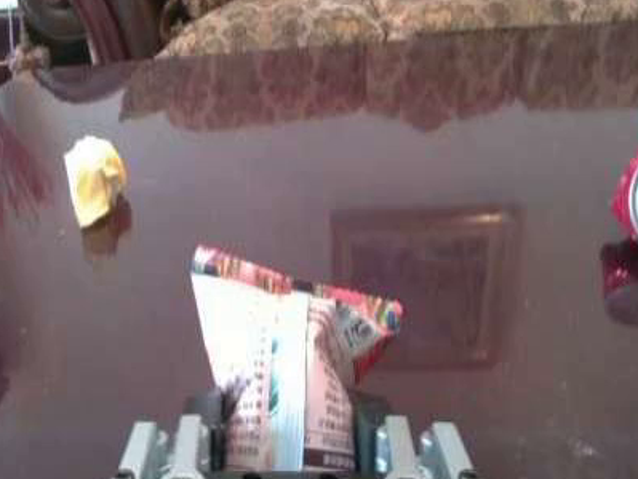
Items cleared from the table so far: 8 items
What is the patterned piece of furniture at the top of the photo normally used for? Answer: Sitting on
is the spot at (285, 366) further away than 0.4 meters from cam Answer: no
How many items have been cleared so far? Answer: So far, 8 items have been cleared.
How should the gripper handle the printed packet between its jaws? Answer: Hold it gently but firmly so the thin packaging doesn't tear or slip.
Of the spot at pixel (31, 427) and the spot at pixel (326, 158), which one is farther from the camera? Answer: the spot at pixel (326, 158)
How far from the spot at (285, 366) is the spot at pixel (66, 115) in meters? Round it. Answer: 0.51 meters
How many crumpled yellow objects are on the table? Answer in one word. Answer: One
